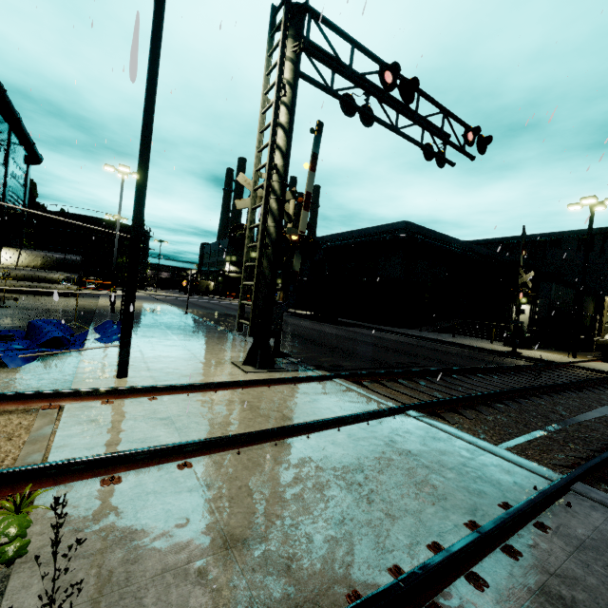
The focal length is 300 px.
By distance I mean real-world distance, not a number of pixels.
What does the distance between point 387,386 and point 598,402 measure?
272 inches

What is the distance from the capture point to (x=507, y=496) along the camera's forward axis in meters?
3.26

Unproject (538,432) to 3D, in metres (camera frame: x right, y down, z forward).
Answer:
(4.65, 2.56, 6.04)

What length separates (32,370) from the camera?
599 cm

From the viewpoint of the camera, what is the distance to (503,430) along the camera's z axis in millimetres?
5832

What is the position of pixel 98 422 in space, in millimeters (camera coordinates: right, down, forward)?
(-2631, 1513, 3889)

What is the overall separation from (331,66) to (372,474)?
8938 mm

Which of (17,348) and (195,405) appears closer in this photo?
(195,405)

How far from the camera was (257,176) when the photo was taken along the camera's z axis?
765cm

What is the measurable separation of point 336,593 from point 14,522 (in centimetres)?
218

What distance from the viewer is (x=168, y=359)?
7.49 m

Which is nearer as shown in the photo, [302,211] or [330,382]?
[330,382]

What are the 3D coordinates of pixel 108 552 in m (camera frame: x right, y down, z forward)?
(-1.33, 1.69, 2.07)

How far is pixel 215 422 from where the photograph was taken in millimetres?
4270

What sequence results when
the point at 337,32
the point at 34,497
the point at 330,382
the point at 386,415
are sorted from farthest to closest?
the point at 337,32
the point at 330,382
the point at 386,415
the point at 34,497

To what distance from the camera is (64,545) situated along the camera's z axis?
208cm

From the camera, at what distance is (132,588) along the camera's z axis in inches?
72.7

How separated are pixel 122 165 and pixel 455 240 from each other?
33.0 m

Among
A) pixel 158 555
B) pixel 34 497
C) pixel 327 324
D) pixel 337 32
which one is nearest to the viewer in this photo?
pixel 158 555

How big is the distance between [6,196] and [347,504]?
39.9 metres

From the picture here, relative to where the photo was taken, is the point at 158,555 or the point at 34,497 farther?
the point at 34,497

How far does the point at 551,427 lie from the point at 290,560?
6.92 m

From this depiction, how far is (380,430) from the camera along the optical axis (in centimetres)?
461
